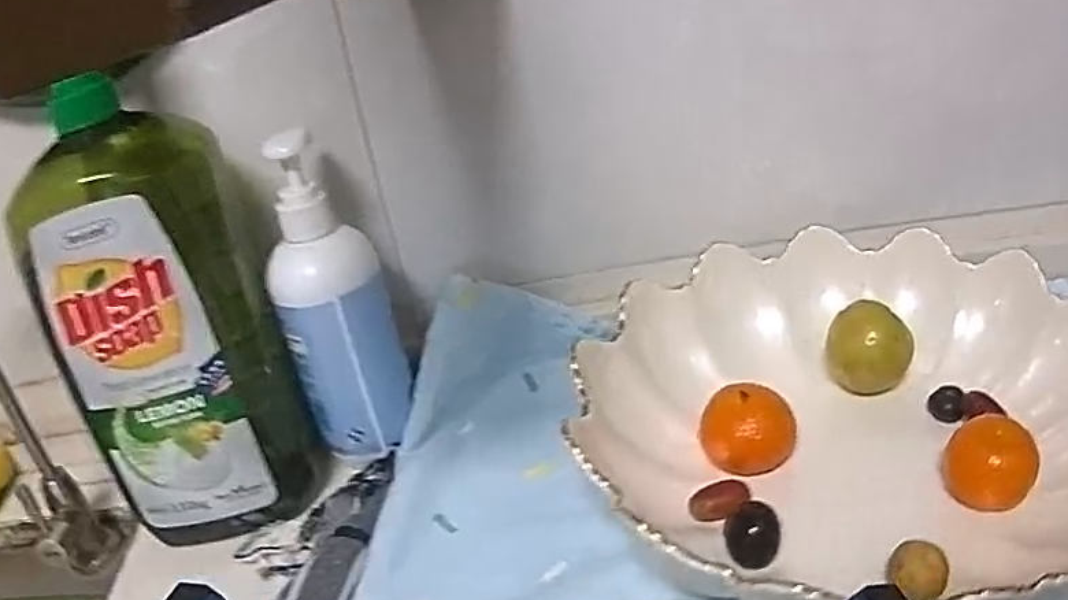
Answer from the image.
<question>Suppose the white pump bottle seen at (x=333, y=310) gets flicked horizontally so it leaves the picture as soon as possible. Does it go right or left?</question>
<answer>left</answer>
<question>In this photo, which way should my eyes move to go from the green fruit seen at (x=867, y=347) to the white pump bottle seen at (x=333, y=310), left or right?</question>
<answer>left</answer>
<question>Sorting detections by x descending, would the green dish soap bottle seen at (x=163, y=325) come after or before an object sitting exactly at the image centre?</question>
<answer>after</answer>
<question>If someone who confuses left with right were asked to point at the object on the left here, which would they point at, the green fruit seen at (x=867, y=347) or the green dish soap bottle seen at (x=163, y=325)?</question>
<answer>the green fruit</answer>
